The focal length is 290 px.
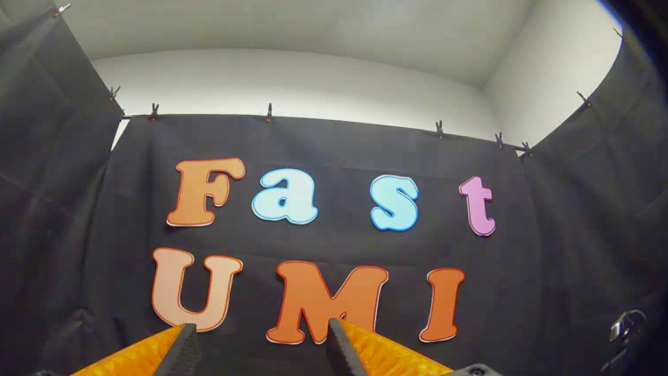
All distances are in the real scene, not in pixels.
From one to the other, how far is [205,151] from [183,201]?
10.58 inches

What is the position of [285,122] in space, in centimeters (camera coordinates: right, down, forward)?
(-19.9, -32.6, 121.4)

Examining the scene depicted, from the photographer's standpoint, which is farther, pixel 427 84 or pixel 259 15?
pixel 427 84

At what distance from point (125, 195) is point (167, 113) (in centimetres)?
58.6

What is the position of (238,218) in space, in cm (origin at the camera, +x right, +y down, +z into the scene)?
(-31.2, 11.7, 91.7)

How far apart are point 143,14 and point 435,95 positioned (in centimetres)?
284.5

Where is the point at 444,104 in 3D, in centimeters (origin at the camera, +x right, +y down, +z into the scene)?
(108.0, -86.6, 245.7)

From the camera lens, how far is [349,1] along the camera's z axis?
1.884 m

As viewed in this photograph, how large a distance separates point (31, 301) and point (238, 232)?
0.727 m

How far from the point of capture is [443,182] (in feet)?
3.683

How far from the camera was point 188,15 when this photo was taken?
6.157 feet

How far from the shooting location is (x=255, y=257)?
851 millimetres

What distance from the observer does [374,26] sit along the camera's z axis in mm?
2142

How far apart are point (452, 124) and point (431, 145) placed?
4.368 ft

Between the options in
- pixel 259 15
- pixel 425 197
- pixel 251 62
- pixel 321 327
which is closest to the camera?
pixel 321 327

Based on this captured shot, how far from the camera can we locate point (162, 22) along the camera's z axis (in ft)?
6.152

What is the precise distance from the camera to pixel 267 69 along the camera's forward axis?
7.774 ft

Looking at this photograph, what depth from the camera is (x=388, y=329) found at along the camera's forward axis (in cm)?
79.4

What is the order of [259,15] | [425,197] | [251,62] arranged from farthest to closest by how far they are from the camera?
[251,62]
[259,15]
[425,197]

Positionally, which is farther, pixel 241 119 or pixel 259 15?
pixel 259 15

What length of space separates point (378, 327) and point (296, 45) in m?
2.627

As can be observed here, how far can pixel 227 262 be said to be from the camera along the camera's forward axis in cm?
82.2

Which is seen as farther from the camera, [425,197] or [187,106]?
[187,106]
